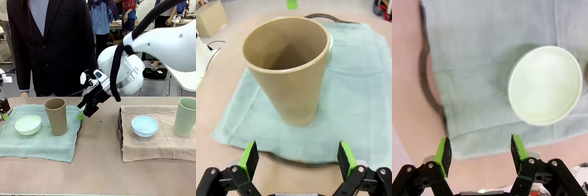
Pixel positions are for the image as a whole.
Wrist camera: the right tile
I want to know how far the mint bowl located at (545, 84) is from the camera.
around 238mm

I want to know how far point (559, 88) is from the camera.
around 242mm

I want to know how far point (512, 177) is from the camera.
around 328mm

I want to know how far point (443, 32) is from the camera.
around 196mm

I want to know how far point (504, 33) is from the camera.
around 207mm

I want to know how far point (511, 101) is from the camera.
around 229mm

